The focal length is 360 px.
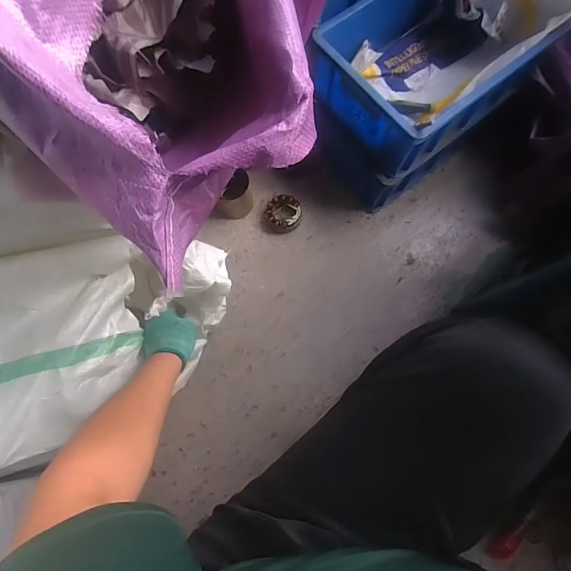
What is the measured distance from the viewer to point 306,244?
2.911ft

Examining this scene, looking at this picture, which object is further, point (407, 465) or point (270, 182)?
point (270, 182)

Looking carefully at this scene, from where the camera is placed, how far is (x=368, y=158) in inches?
32.37

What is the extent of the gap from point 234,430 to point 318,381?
0.209 meters

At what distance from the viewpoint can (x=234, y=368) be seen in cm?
81.6

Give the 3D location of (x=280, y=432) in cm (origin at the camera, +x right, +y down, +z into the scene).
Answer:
(-1.1, 31.5, 78.4)

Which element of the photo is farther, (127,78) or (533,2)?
(533,2)

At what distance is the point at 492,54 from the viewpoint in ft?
2.493

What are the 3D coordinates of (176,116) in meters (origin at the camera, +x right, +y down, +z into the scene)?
(-0.141, -0.220, 0.471)

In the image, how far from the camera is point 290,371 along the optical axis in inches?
32.18

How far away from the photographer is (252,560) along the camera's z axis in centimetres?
36.6

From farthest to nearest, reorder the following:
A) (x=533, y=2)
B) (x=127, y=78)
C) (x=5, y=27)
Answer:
(x=533, y=2), (x=127, y=78), (x=5, y=27)

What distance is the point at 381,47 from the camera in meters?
0.820

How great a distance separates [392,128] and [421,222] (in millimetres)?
293

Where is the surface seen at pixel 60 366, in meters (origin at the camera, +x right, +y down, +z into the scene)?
(-0.326, 0.117, 0.525)

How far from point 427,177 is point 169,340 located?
29.52 inches

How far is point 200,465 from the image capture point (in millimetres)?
766

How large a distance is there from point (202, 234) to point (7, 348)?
464 millimetres

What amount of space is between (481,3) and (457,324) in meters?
0.713

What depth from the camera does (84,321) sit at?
1.804 feet

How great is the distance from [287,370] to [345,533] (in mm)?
476

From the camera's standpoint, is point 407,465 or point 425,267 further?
point 425,267

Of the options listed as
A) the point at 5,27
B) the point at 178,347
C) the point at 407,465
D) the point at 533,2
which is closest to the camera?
the point at 5,27
